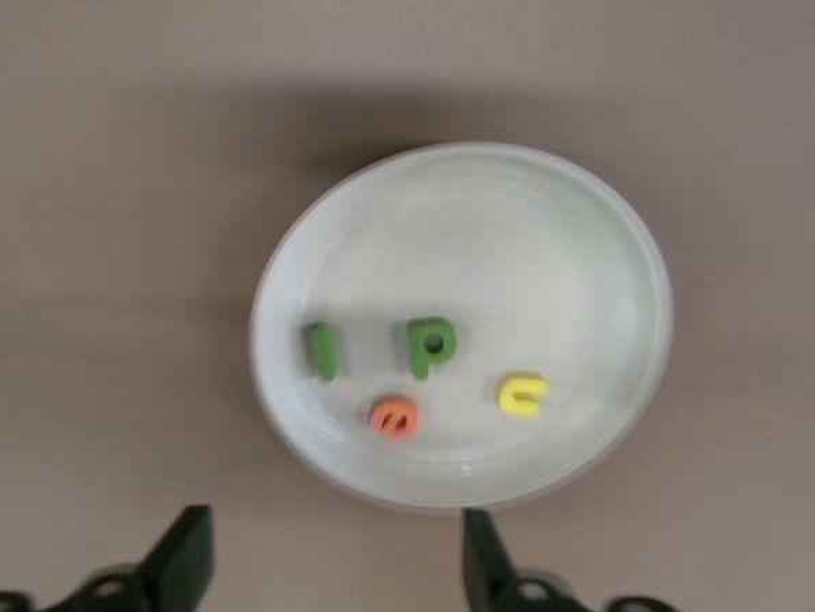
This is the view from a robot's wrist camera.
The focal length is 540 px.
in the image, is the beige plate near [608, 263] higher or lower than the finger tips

higher

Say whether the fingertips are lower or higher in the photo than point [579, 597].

higher

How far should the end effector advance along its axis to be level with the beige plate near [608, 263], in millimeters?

99

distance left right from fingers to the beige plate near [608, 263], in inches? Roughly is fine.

right 5

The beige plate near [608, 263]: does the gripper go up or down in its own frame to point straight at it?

up

